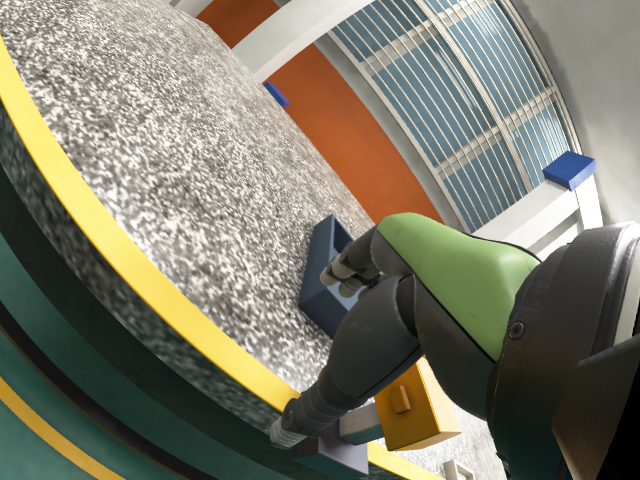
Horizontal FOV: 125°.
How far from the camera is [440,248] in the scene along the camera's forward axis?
82 millimetres

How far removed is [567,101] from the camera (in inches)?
87.79

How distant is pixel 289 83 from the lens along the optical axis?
8.363 feet

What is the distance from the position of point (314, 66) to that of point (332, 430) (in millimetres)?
2896

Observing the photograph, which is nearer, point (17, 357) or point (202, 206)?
point (202, 206)

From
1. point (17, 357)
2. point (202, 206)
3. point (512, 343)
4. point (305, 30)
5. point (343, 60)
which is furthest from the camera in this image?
point (343, 60)

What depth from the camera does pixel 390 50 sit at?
223.3cm

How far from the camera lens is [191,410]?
0.266 m

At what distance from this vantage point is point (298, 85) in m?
2.554

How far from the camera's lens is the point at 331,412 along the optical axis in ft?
0.343

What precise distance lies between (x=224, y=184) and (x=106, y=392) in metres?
0.864

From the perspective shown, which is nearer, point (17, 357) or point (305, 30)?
point (17, 357)

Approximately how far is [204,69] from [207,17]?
269.3cm

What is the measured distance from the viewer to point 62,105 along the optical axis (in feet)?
0.553

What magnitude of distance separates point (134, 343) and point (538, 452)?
0.292 metres

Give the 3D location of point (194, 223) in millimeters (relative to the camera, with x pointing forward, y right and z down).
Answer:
(261, -119, -16)

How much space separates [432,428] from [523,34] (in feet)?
11.280

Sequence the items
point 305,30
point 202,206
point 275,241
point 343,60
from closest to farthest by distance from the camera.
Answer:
point 202,206 → point 275,241 → point 305,30 → point 343,60

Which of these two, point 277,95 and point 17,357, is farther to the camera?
point 277,95

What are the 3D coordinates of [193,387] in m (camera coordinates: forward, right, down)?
(0.243, -0.123, 0.144)

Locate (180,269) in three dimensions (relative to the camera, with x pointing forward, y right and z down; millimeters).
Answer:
(214, -111, 23)

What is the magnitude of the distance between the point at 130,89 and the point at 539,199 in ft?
9.882

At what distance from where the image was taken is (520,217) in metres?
2.257
